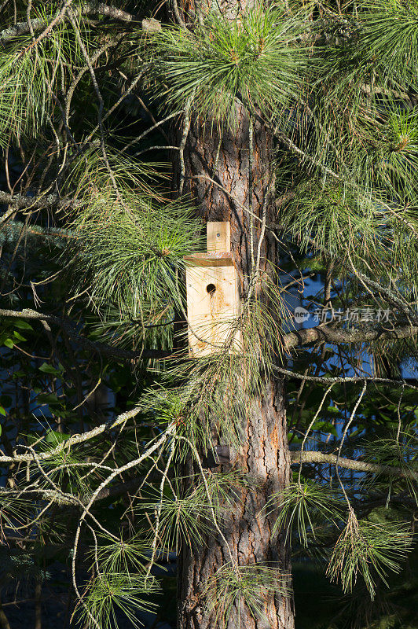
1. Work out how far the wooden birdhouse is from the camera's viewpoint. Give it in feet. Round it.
9ft
